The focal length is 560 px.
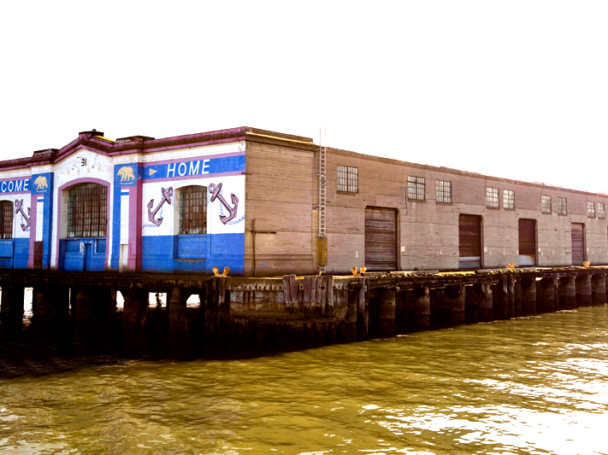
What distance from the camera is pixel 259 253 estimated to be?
23.5 meters

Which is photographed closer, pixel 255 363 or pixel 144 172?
pixel 255 363

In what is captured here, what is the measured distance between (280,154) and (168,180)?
5431 mm

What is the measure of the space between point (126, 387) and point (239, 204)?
34.2ft

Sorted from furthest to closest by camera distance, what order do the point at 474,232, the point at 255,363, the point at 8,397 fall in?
1. the point at 474,232
2. the point at 255,363
3. the point at 8,397

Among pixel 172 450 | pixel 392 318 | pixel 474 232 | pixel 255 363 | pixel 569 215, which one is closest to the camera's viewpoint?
pixel 172 450

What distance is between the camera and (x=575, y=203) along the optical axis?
4465cm

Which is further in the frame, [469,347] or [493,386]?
[469,347]

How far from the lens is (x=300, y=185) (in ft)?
83.8

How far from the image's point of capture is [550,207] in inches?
1657

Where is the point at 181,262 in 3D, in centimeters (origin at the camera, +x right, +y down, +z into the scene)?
(-551, 158, 2515)

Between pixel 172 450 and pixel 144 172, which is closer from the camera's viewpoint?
pixel 172 450

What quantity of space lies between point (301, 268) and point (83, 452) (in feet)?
51.0

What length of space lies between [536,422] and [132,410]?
346 inches

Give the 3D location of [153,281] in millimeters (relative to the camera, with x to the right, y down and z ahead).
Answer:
(-6036, 2159, 22370)

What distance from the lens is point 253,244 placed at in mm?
23438

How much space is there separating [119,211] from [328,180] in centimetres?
1028

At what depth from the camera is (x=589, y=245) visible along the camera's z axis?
151 ft

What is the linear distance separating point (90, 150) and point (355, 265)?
14.8m

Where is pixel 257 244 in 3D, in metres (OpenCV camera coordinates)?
(-1.94, 0.72, 23.54)

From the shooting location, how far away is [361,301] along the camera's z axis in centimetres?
2206

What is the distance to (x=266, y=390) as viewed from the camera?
1428 centimetres

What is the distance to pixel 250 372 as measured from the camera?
16138 millimetres
